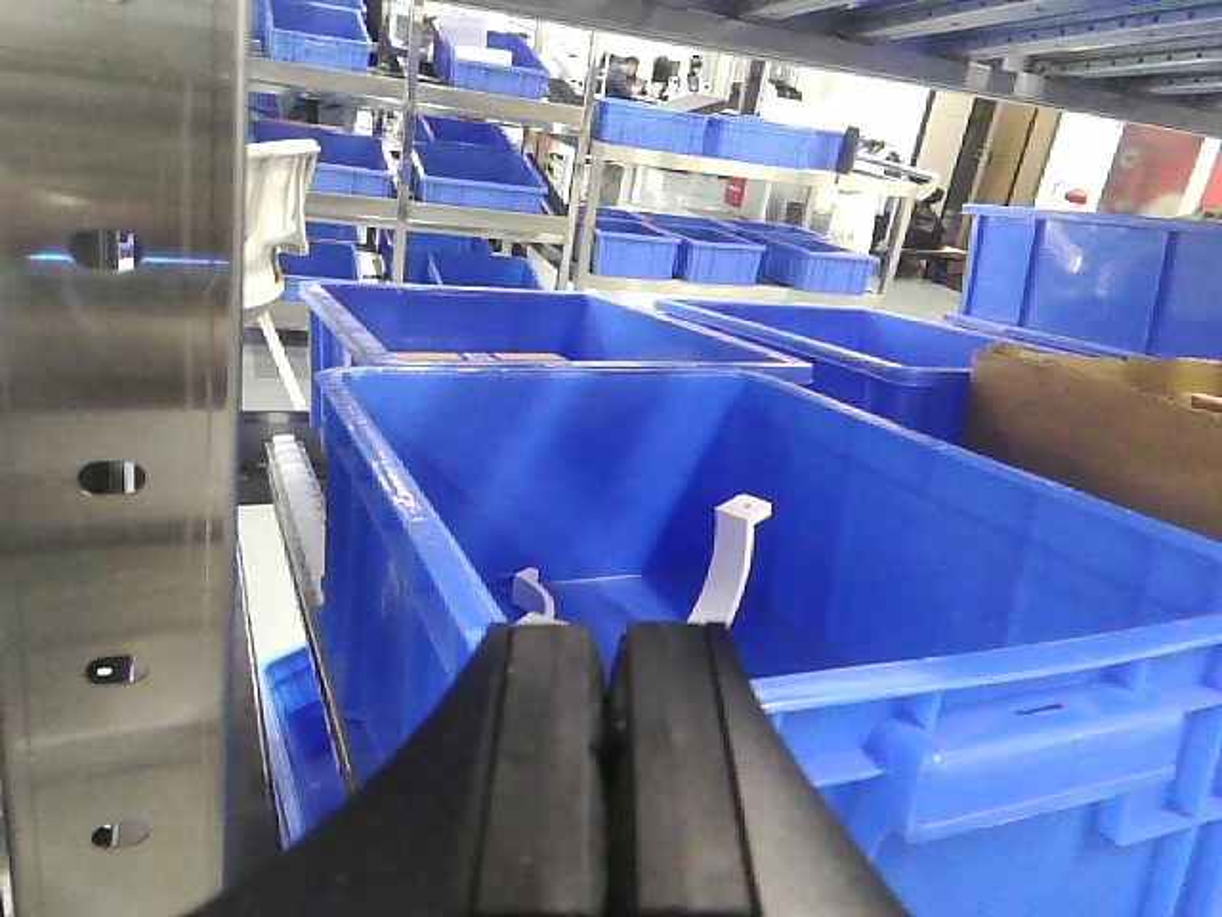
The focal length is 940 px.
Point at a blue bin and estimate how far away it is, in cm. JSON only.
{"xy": [1131, 285], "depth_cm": 110.0}
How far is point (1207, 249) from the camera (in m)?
1.025
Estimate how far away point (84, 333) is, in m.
0.186
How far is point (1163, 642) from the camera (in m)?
0.296
